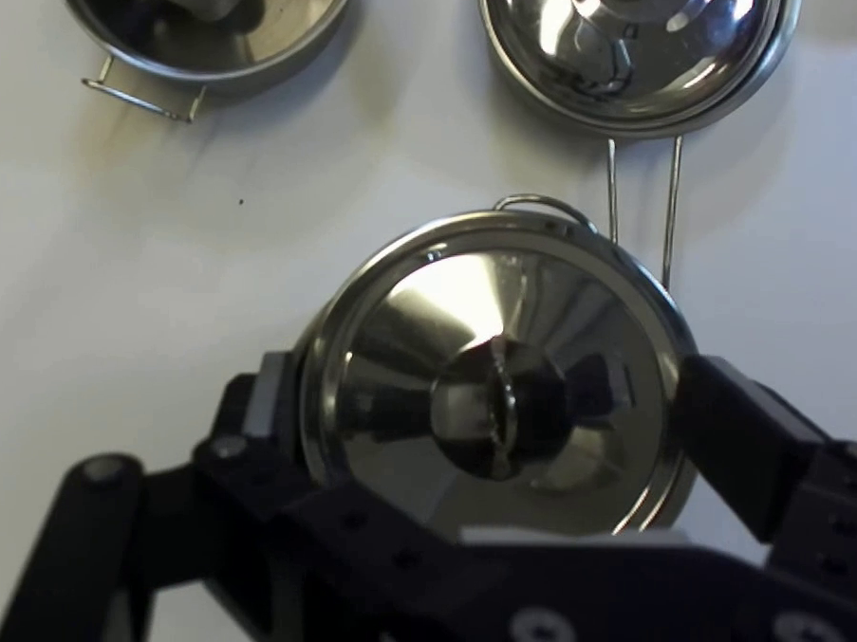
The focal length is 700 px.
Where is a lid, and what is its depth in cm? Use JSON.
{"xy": [499, 344], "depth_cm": 15.9}
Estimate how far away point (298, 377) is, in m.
0.159
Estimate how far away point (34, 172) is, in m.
0.241
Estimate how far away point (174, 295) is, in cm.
23.8
